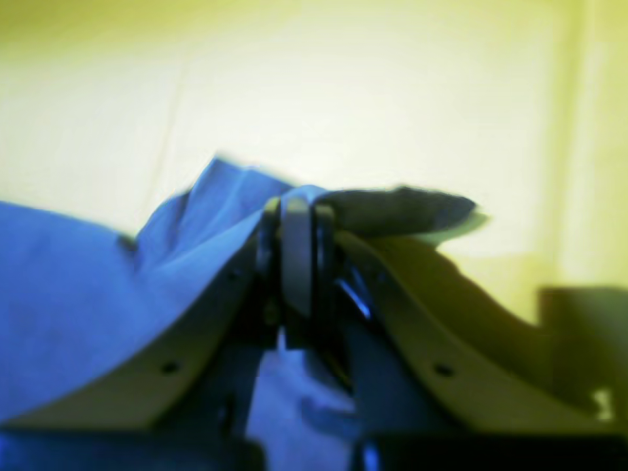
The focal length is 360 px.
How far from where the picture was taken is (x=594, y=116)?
181 mm

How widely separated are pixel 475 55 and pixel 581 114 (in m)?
0.06

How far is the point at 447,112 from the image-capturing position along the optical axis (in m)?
0.20

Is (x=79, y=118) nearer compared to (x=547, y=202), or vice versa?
(x=547, y=202)

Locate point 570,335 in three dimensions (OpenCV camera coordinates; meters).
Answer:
(0.116, 0.045, 0.165)

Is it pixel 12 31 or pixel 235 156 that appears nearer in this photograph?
pixel 235 156

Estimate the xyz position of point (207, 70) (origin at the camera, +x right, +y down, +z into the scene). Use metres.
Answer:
(-0.078, -0.120, 0.260)

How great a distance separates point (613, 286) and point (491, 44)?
0.14m

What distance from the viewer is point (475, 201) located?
0.616 ft

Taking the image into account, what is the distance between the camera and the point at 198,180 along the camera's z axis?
22.7 cm

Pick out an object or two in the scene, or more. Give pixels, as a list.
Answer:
- T-shirt (14, 282)

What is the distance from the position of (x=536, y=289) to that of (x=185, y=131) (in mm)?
236

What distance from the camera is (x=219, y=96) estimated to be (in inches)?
9.92

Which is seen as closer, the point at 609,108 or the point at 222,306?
the point at 222,306

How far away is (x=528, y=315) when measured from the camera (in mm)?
171

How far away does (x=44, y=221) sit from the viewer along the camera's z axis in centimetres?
26.6

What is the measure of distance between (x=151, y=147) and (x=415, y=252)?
0.669 feet

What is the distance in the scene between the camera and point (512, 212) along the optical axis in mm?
182
